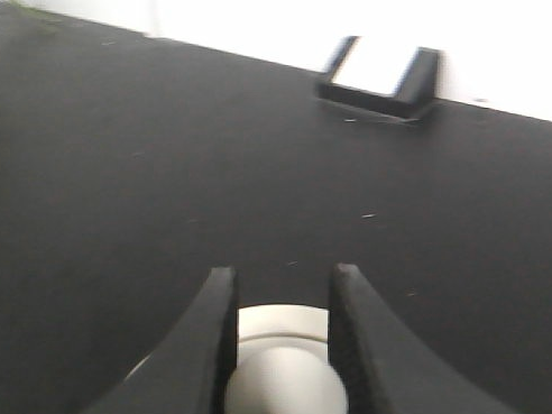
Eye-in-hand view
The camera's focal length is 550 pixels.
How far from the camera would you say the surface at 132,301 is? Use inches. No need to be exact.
18
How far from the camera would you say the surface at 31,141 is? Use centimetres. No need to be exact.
72
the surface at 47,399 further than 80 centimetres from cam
no
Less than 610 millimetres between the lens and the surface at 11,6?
no
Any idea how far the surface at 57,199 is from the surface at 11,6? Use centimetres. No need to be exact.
95
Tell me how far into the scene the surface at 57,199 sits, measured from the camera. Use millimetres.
599
